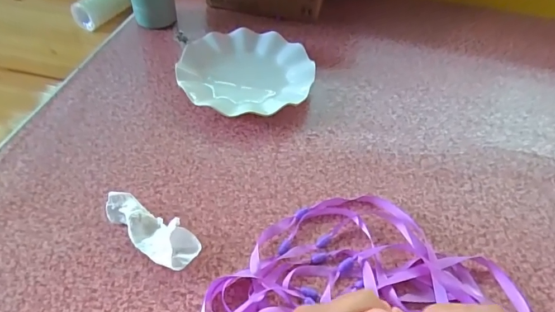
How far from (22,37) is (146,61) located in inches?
9.36

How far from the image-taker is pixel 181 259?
0.346 metres

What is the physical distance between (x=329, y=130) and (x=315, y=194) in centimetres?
10.4

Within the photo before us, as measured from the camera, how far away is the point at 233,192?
0.416 m

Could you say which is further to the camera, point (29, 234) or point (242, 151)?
point (242, 151)

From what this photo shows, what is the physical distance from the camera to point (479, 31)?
66.0cm

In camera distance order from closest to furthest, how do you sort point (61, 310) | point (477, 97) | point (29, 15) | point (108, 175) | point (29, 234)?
point (61, 310) → point (29, 234) → point (108, 175) → point (477, 97) → point (29, 15)

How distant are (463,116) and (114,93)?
46.2 cm

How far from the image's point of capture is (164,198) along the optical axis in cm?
40.4

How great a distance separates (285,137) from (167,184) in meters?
0.151

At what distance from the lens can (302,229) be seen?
15.48 inches

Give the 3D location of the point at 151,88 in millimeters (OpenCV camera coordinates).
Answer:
(-170, -90, 516)

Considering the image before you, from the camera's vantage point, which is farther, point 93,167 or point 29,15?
point 29,15

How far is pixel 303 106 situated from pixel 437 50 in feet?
0.861

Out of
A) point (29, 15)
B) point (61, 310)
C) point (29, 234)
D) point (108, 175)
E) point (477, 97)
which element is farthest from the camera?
point (29, 15)

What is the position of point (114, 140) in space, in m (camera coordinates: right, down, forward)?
(-0.193, -0.018, 0.452)

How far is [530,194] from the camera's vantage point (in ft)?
1.441

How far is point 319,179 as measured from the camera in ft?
1.429

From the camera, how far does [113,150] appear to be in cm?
44.1

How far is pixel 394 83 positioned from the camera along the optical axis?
560 mm

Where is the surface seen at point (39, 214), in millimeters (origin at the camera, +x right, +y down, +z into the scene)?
(-240, 59, 381)

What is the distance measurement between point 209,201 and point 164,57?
26.4 cm
